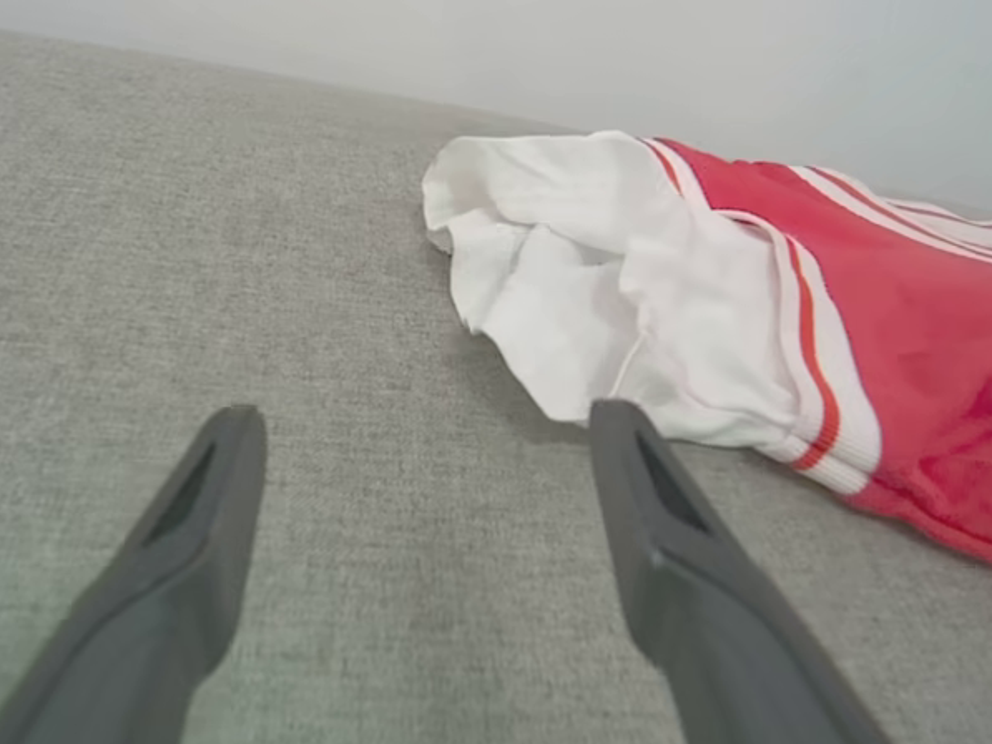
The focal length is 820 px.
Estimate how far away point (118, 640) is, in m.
0.07
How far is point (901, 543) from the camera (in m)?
0.18
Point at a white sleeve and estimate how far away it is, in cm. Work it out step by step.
Pixel: (610, 278)
Edges: (452, 254), (778, 307)
Apparent size = sqrt((778 - 452)^2 + (307 - 254)^2) = 330 px
True size: about 8.3 cm
Depth = focal length * true size / apparent size = 820 * 8.3 / 330 = 20.6 cm
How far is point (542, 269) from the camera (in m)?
0.19
